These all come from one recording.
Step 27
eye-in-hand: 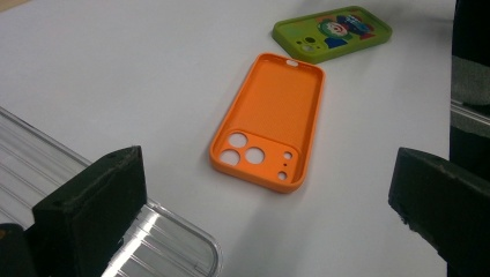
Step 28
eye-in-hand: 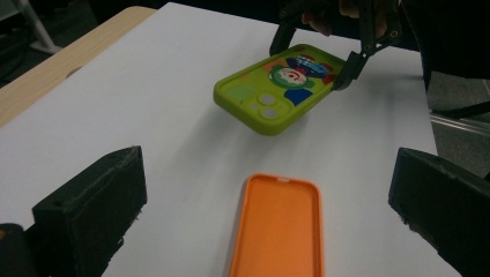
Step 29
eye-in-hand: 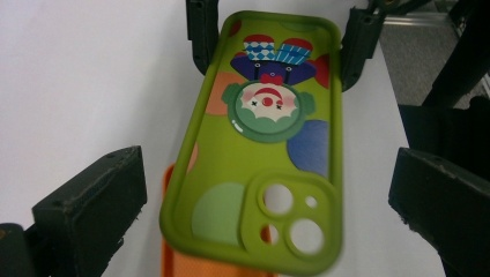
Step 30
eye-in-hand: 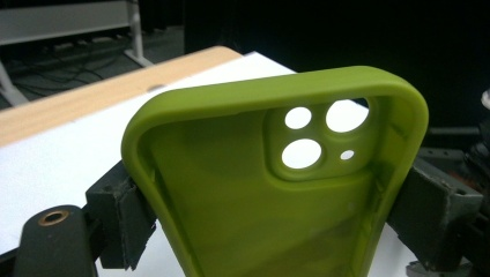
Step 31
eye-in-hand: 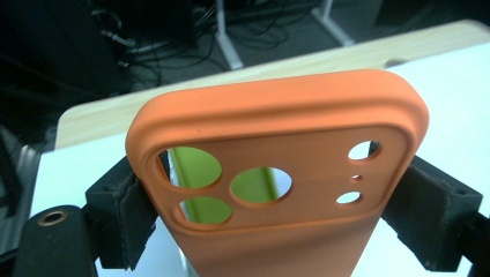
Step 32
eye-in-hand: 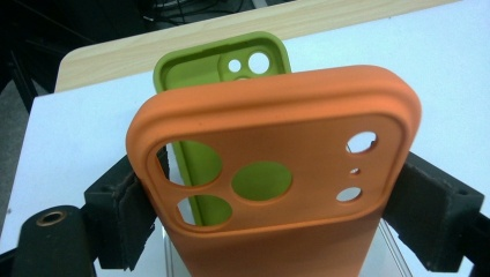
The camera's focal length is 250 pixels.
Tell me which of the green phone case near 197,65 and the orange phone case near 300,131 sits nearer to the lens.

The orange phone case.

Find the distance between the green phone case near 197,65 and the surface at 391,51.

0.220 m.

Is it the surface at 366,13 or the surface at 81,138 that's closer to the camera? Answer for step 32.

The surface at 81,138.

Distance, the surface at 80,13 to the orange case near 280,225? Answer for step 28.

2.281 m.

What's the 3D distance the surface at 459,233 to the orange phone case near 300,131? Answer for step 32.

0.051 m.

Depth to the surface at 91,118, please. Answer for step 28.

0.309 m.

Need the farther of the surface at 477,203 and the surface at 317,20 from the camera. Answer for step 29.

The surface at 317,20.

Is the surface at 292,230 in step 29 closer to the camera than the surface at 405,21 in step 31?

Yes.

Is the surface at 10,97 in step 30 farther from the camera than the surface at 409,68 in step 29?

Yes.

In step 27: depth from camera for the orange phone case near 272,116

0.231 m.

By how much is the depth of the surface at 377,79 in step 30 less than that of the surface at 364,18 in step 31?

1.700 m.

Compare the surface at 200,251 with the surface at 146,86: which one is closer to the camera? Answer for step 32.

The surface at 200,251.

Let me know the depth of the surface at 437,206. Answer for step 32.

0.066 m.

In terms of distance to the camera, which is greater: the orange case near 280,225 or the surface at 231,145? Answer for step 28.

The surface at 231,145.

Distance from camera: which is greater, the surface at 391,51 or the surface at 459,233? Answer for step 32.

The surface at 391,51.

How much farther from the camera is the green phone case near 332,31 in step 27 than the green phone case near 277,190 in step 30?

0.228 m.

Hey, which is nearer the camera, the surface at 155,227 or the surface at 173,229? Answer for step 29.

The surface at 173,229.

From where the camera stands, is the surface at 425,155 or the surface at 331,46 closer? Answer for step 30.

The surface at 425,155.

